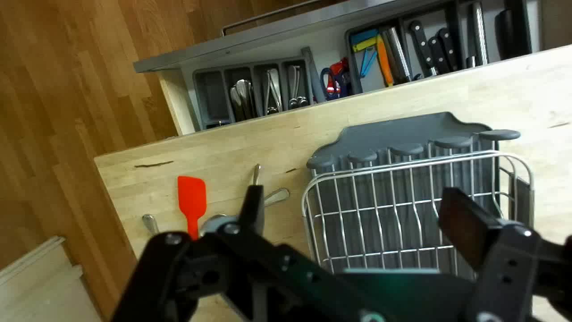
Q1. Is the point at (73, 31) or is the point at (306, 15) the farther one from the camera?
A1. the point at (73, 31)

Q2. How far is the point at (421, 36) from me, looking through this camera, in cm?
A2. 63.8 centimeters

Q3. Where along the depth axis is the rack at (401, 128), counting from the camera, in cm?
A3. 53.0 centimeters

Q4. Judging from the image, how far is the rack at (401, 128) from the point at (384, 195), in cm?
A4. 11.4 centimeters

